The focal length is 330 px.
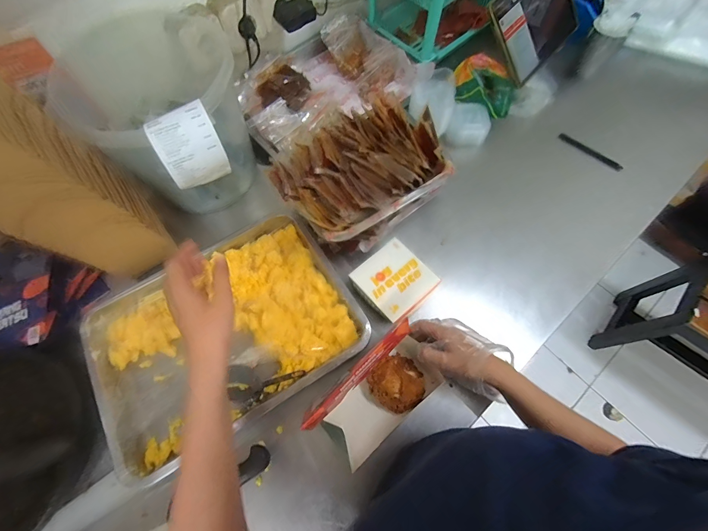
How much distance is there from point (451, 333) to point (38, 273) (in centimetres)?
68.2

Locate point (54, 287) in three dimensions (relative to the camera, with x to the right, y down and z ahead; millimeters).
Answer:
(-501, 37, 549)

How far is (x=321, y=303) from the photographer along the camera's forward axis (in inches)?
21.67

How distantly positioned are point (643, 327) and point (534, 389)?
38.45 inches

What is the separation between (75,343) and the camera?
1.714 ft

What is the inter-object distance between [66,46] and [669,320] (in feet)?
5.24

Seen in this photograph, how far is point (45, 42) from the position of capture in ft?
1.56

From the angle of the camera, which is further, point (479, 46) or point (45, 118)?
point (479, 46)

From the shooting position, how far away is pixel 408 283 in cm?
53.5

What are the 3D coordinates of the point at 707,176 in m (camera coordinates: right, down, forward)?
(1.646, -0.412, 1.524)

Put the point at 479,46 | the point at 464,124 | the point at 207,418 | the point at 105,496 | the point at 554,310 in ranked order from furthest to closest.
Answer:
the point at 479,46
the point at 464,124
the point at 554,310
the point at 105,496
the point at 207,418

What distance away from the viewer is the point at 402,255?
0.56 meters

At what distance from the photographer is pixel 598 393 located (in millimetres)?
1316

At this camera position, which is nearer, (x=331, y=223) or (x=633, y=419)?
(x=331, y=223)

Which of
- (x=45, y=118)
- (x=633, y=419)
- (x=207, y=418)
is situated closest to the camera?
(x=207, y=418)

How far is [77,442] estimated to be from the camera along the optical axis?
0.45 m

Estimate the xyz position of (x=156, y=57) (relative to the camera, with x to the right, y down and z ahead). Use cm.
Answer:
(-36.0, -37.8, 59.6)

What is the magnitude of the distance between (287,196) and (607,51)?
0.78 m

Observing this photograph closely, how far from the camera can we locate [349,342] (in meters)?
0.51

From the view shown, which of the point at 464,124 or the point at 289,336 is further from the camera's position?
the point at 464,124

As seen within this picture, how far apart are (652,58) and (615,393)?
117.9 centimetres

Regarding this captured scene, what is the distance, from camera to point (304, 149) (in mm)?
512

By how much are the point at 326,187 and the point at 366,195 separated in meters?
0.06
